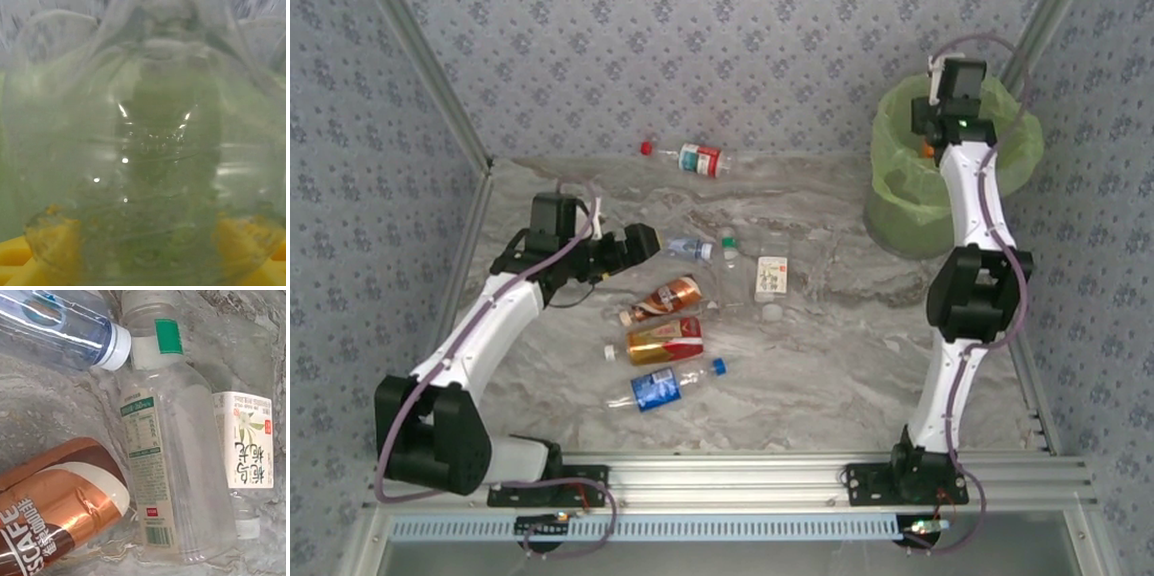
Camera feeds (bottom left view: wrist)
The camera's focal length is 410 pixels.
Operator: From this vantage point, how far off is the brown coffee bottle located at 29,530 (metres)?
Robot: About 0.209 metres from the camera.
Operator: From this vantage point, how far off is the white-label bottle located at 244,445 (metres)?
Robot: About 0.345 metres from the camera.
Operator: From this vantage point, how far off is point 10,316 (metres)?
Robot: About 0.222 metres from the camera.
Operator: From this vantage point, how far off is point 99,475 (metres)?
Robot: About 0.232 metres from the camera.
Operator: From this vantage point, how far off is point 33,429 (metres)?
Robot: About 0.277 metres from the camera.
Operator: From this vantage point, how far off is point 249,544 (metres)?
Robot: About 0.414 metres from the camera.
